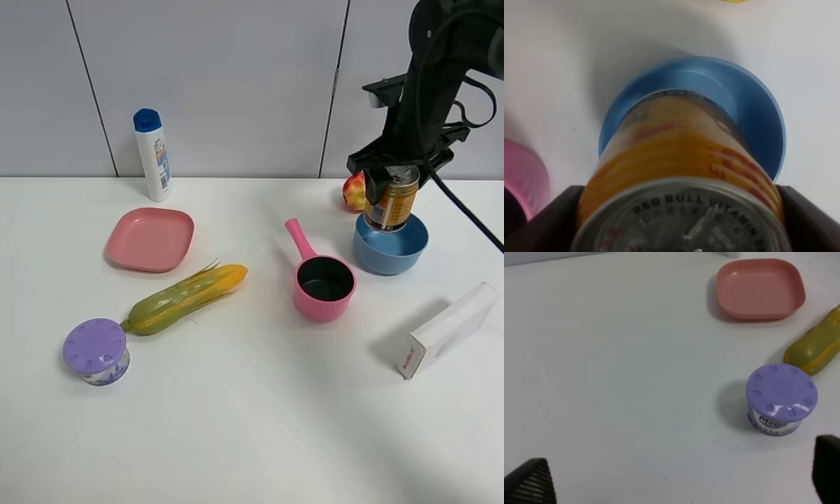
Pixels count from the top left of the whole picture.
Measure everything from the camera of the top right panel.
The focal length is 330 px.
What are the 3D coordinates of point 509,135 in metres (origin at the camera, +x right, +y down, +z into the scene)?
(-0.117, 0.007, 0.240)

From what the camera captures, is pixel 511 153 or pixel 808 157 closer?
pixel 511 153

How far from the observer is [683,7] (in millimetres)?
230

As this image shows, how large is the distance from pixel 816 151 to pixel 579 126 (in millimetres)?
190

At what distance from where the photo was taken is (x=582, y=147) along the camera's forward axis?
0.25m

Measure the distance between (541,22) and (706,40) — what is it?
114 millimetres

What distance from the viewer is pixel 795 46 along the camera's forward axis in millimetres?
247

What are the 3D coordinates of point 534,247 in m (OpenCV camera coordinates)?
(-0.033, 0.029, 0.079)

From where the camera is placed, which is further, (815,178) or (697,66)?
(815,178)

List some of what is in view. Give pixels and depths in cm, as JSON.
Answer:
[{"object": "blue bowl", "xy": [757, 110], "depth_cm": 22.2}, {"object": "can", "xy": [681, 181], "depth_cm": 7.5}]

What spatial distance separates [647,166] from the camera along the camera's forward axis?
0.08m

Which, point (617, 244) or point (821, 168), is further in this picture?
point (821, 168)

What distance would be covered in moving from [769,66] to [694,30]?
63mm

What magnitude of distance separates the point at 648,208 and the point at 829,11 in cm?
22.9

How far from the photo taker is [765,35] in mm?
242

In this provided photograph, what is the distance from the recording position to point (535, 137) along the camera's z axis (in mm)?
243

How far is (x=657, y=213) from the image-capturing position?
0.08 m

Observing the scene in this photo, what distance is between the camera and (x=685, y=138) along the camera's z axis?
0.297 ft
